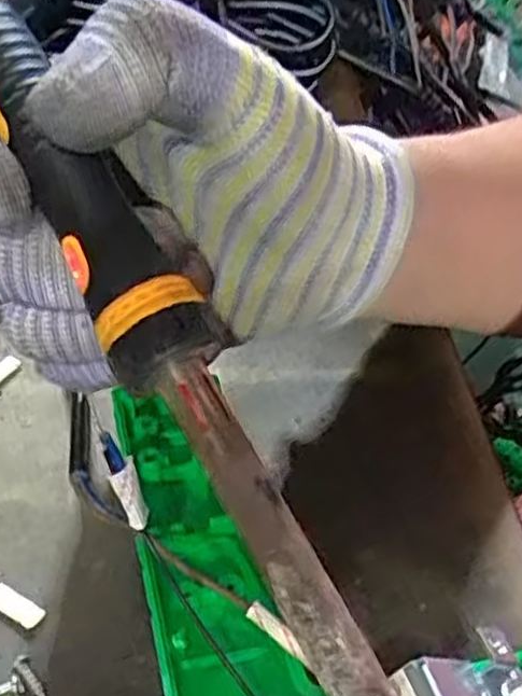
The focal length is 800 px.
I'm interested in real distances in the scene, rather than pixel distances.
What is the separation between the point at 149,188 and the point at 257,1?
276 mm

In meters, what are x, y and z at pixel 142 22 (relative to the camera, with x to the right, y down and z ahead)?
(-0.025, -0.067, 0.177)

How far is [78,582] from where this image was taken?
0.758 feet

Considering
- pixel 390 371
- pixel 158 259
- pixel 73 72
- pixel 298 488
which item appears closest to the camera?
pixel 73 72

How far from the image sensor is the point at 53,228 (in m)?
0.19

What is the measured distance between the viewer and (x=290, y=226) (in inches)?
8.55

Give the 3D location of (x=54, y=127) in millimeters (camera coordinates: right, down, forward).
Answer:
(-45, -47, 177)

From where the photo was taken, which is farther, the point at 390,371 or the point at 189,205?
the point at 390,371

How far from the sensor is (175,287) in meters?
0.17

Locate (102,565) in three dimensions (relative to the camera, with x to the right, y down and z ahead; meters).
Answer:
(-0.048, 0.065, 0.234)

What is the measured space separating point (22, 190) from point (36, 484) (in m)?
0.11

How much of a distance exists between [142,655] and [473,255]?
174 mm

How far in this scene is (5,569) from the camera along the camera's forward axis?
0.23 metres

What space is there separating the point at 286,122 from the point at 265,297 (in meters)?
0.05

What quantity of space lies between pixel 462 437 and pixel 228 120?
0.473 ft

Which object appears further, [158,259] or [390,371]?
[390,371]

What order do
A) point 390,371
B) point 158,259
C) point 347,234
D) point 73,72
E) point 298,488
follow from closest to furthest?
point 73,72 < point 158,259 < point 347,234 < point 298,488 < point 390,371

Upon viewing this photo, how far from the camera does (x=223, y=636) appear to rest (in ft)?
0.67

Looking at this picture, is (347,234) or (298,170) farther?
(347,234)

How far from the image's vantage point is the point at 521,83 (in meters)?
1.89

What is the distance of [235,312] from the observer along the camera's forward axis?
239 millimetres

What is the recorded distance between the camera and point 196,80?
18.6 centimetres

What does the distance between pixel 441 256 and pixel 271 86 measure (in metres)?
0.11
